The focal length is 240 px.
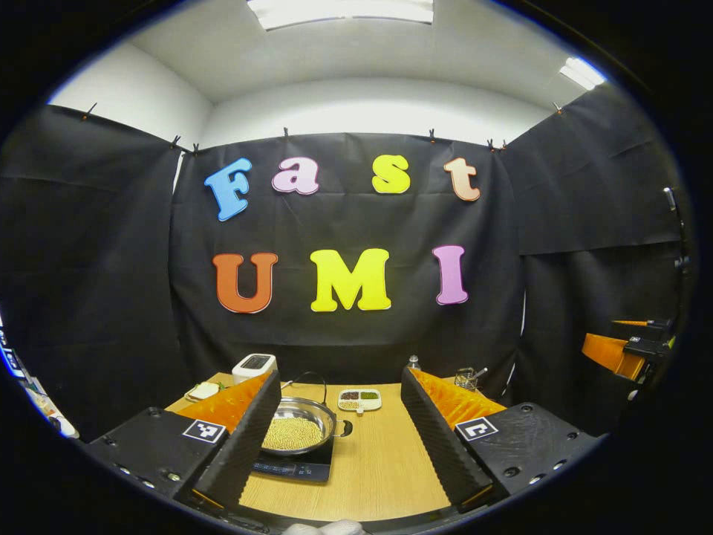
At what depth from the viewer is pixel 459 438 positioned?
6.1 centimetres

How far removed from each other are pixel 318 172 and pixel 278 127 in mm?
604

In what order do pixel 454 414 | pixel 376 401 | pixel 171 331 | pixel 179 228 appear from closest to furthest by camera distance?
pixel 454 414, pixel 376 401, pixel 171 331, pixel 179 228

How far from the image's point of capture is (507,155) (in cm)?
112.7

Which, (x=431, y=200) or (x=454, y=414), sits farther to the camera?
(x=431, y=200)

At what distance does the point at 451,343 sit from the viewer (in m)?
1.04

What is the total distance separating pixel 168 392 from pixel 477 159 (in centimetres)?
225.1

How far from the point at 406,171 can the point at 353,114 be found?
649mm

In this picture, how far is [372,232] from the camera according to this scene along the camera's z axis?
1088 mm

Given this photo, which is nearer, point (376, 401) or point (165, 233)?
point (376, 401)

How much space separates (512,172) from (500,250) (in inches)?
22.86

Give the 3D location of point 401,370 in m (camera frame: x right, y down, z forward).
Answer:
(0.217, 0.549, 1.012)

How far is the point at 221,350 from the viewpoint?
96.5 cm

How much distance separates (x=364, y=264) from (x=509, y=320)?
0.85 meters

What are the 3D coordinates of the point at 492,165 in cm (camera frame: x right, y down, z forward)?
(83.9, -70.7, 115.3)

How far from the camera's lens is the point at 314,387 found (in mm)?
891

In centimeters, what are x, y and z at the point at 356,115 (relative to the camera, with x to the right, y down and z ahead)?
(1.7, -112.2, 125.2)

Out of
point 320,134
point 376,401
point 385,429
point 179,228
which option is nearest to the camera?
point 385,429

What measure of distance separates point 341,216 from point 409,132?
815mm

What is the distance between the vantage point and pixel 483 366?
1.04 metres

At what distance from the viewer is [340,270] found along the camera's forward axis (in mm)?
1060

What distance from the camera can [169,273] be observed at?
97.6 centimetres

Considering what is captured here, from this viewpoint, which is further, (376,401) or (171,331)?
(171,331)
